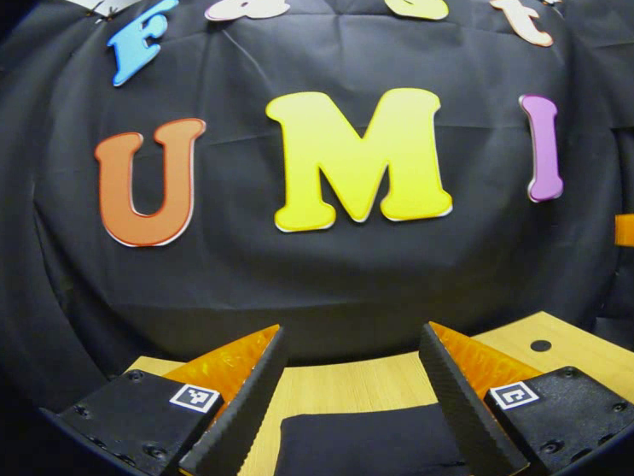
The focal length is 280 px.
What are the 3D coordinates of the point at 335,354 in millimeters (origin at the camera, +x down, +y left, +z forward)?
(267, -30, 508)

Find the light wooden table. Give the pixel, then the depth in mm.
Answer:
[343, 385], 462 mm

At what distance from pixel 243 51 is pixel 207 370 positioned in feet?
1.866

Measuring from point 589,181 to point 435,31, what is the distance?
2.025 ft

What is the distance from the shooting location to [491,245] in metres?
0.471

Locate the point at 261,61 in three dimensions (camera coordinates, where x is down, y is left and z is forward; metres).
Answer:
(-0.368, 0.120, 0.409)

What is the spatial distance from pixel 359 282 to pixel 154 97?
579 millimetres

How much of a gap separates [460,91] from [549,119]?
26.5cm

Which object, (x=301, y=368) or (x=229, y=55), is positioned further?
(x=301, y=368)

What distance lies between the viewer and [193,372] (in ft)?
0.270

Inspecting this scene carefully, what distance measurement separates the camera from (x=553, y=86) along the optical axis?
390 mm

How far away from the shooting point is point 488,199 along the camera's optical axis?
1.484ft

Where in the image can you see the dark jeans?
(369,449)

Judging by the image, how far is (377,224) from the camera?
0.462 metres

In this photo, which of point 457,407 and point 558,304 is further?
point 558,304

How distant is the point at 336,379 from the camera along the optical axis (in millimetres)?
482

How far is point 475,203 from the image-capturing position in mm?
455

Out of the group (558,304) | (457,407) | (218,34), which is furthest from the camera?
(558,304)

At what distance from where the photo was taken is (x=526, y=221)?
0.469 meters
